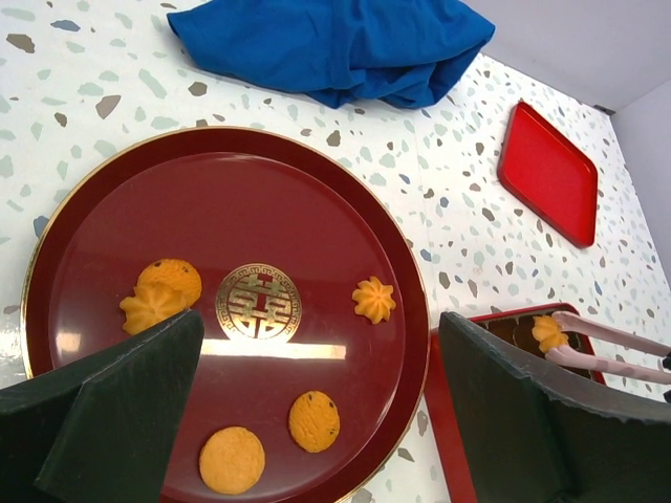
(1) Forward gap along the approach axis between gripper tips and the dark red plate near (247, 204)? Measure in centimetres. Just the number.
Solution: 19
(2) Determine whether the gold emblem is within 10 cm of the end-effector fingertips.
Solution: no
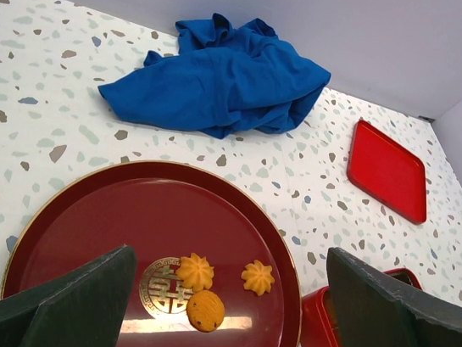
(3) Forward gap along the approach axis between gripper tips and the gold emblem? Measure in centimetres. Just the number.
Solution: 8
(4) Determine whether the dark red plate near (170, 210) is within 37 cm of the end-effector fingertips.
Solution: yes
